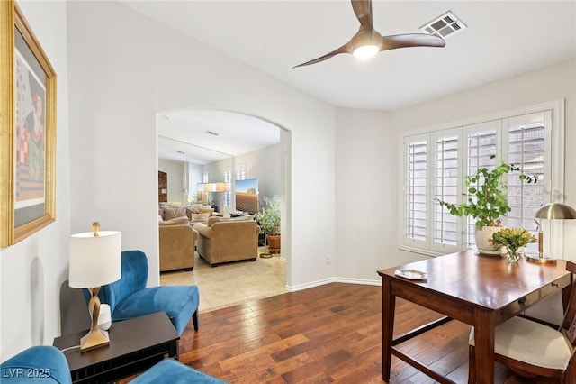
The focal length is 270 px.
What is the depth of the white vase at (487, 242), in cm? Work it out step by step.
Edges: (476, 250), (505, 251)
Physical size ~ 27.2 cm
Apparent size = sqrt((505 - 476)**2 + (251 - 250)**2) = 29 px
Depth = focal length * physical size / apparent size = 270 * 27.2 / 29 = 253.2 cm
